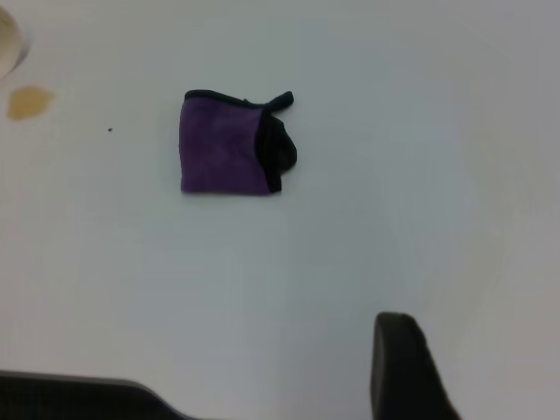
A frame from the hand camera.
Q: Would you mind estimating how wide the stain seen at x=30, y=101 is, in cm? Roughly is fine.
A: About 4 cm, judging by the image.
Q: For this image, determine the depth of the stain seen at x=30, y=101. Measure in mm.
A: About 607 mm from the camera.
